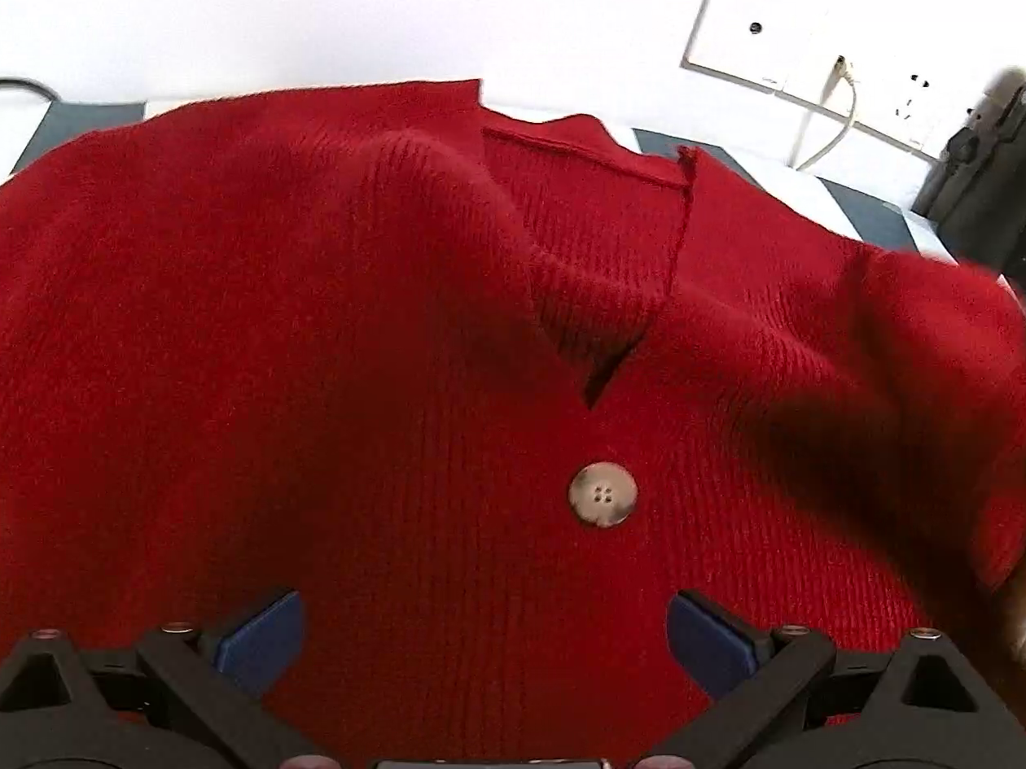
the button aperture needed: 0.025m
